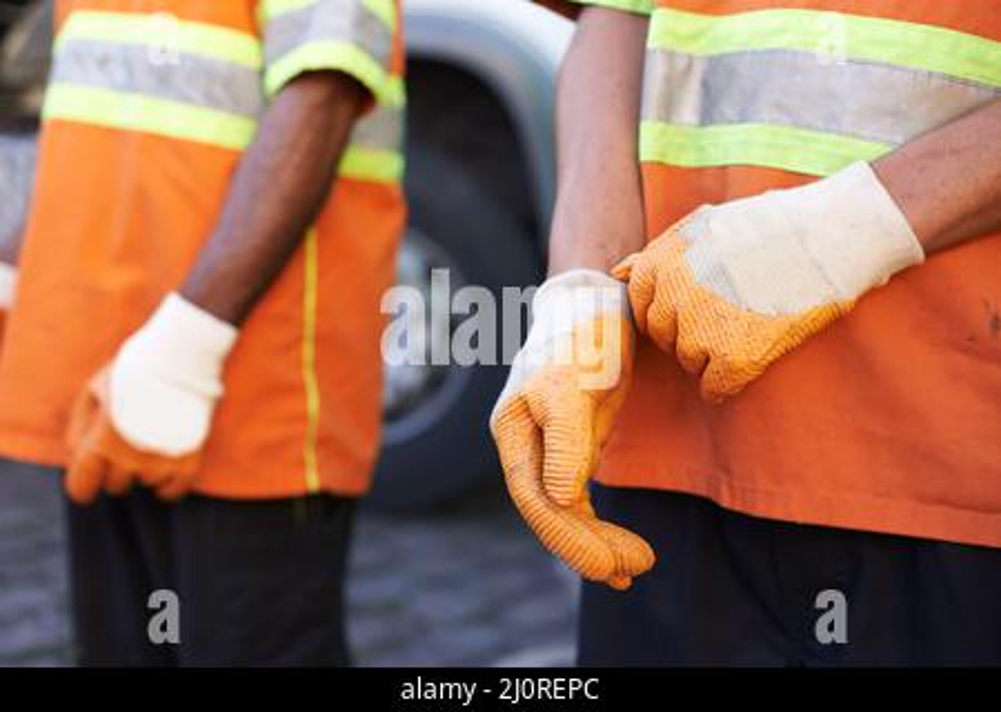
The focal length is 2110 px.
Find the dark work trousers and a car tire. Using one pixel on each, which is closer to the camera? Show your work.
Dark work trousers: pixel (210, 579), depth ≈ 203.9 cm
Car tire: pixel (468, 392), depth ≈ 344.7 cm
Depths: 203.9 < 344.7
Answer: dark work trousers
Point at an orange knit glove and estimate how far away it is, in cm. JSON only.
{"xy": [570, 423], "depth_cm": 158.1}
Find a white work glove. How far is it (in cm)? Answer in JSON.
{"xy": [152, 406], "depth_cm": 196.1}
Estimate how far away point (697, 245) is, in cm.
158.6
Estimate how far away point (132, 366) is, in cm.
195.5
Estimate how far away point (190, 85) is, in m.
2.00
